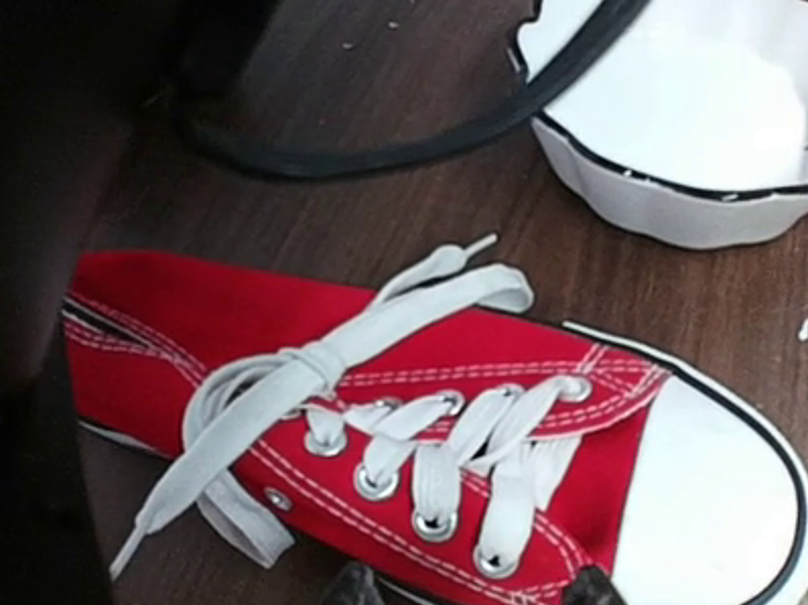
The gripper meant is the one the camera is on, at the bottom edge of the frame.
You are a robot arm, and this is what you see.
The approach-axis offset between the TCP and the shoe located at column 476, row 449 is 2.3 in.
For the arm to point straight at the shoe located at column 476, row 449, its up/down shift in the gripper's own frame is 0.9 in down.
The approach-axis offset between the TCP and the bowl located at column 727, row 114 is 7.7 in.
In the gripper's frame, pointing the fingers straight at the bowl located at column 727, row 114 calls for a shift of 4.0 in right and 1.0 in up.
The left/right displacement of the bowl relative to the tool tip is 4.0 in right.
